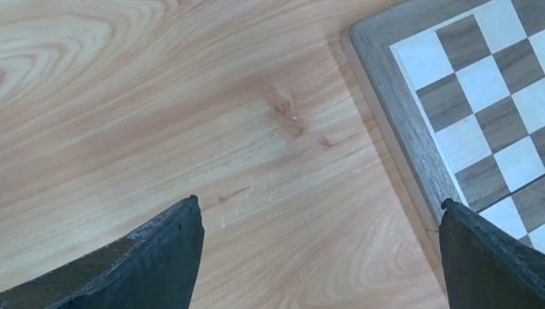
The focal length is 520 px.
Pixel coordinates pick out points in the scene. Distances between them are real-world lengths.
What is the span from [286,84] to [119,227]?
13.7cm

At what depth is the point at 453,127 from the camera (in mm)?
324

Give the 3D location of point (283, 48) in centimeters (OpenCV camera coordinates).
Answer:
(0.8, -7.0, 34.0)

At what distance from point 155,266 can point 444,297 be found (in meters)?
0.28

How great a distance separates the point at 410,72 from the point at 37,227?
0.805 ft

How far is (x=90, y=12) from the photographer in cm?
32.7

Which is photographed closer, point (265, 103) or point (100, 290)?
point (100, 290)

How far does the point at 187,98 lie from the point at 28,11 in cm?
10.6

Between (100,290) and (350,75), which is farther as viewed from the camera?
(350,75)

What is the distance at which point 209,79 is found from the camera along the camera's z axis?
1.094 ft

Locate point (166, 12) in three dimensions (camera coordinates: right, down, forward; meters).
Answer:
(-0.066, -0.090, 0.332)

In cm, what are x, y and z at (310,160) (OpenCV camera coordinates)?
(2.6, 0.4, 33.8)

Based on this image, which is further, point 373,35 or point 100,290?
point 373,35

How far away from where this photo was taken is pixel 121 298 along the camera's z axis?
0.09 metres

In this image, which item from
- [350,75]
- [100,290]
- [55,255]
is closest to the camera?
[100,290]

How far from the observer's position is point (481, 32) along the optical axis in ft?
1.08

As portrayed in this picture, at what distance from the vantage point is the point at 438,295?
34.3cm

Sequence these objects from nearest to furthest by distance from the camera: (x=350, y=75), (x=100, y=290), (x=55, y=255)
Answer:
(x=100, y=290) → (x=55, y=255) → (x=350, y=75)

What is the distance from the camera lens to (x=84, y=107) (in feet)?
1.06

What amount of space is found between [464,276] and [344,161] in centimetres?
22.3

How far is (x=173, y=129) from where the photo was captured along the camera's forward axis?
329 mm

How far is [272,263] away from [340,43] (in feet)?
0.50

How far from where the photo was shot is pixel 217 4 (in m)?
0.34
